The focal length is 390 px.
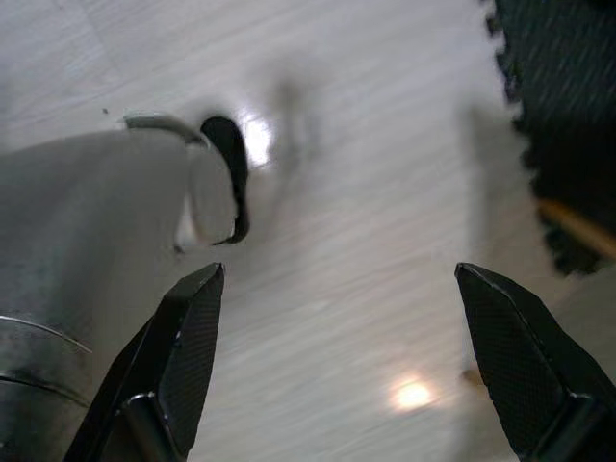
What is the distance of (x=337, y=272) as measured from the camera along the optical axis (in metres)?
0.67

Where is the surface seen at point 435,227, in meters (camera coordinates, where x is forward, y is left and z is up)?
(0.667, -0.218, 0.001)

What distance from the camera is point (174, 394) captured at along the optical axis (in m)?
0.07

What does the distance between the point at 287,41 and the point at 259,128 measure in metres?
0.13

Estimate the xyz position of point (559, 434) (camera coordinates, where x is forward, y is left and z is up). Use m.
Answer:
(0.069, -0.045, -0.037)

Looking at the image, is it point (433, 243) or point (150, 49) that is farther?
point (433, 243)

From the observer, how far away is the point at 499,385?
0.09m

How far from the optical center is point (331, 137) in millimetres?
607

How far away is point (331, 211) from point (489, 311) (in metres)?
0.55

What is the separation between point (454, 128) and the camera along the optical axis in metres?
0.62

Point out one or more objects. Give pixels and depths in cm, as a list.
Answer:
- pale wood floor (366, 192): 63.5 cm

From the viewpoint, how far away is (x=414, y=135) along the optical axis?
0.62 meters

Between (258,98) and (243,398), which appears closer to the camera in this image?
(258,98)

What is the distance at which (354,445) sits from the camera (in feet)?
2.73

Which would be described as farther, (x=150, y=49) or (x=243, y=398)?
(x=243, y=398)

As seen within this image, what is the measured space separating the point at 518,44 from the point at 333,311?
513 mm

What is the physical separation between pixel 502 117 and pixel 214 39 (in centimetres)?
45.8

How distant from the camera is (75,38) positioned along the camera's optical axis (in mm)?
531
